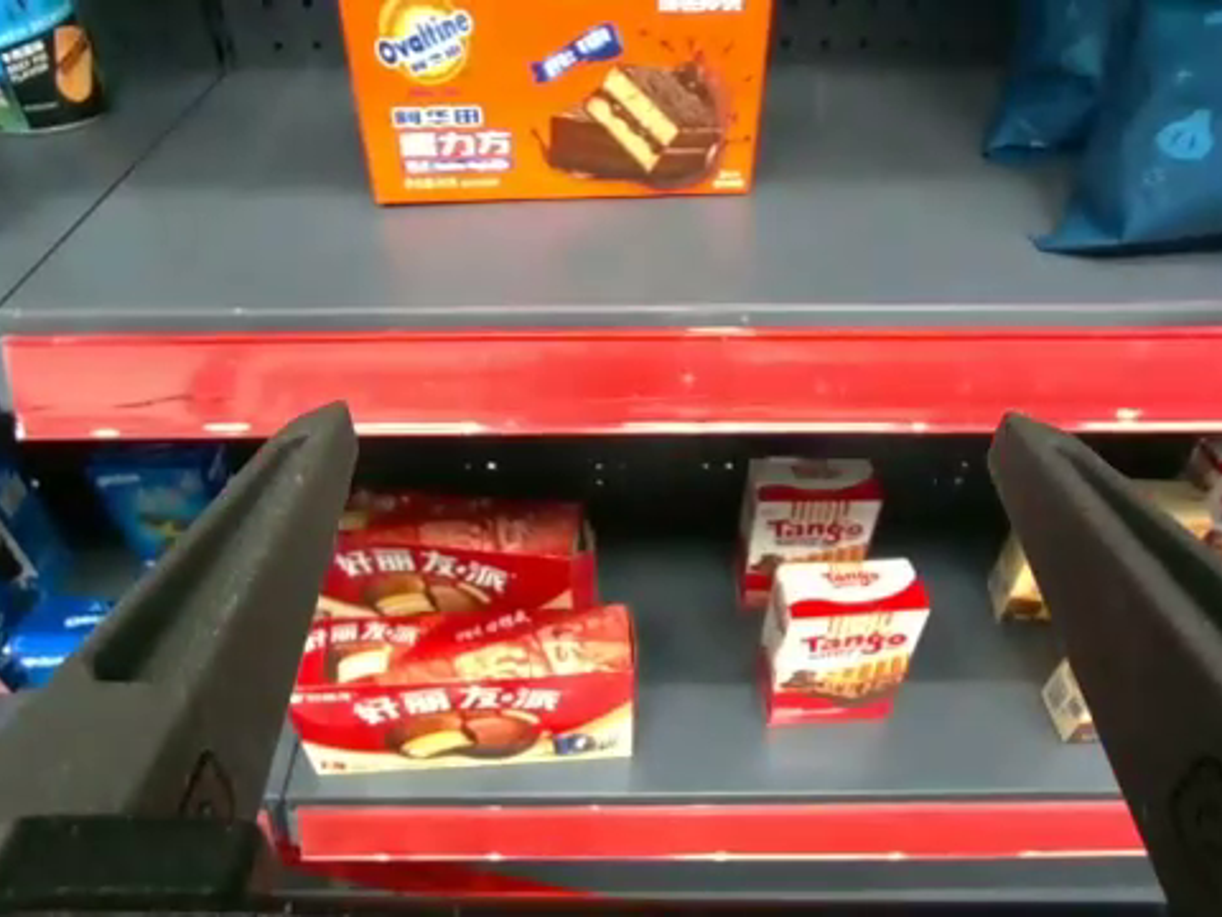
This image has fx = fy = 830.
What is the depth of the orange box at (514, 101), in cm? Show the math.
Actual span ≈ 17.1 cm
Opposite edges: (357, 101), (762, 101)
Span in pixels = 762 - 357 = 405 px
Distance = focal length × actual span / span in pixels = 830 × 17.1 / 405 = 35.0 cm
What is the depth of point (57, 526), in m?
0.709
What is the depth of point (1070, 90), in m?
0.403
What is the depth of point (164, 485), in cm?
65.1
